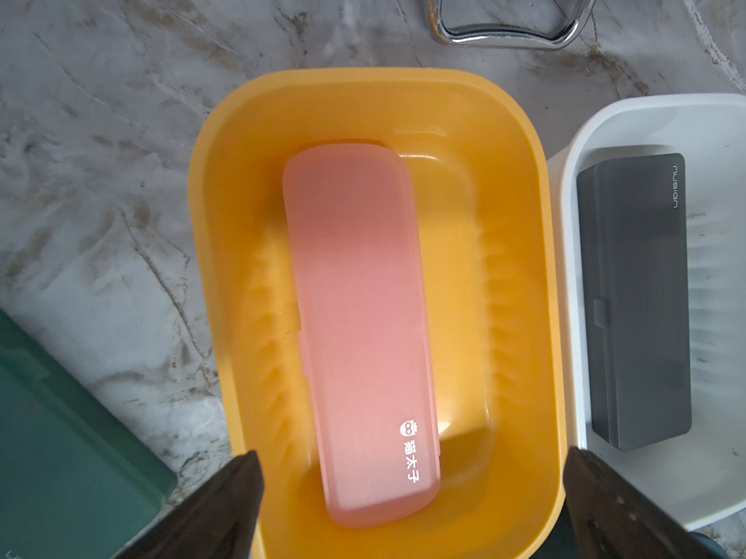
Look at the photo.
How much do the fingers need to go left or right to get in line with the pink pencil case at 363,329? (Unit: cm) Left 2.9 cm
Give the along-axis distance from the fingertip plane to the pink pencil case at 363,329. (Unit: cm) ~9.3 cm
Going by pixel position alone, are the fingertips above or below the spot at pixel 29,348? Below
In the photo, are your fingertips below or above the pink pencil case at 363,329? Below
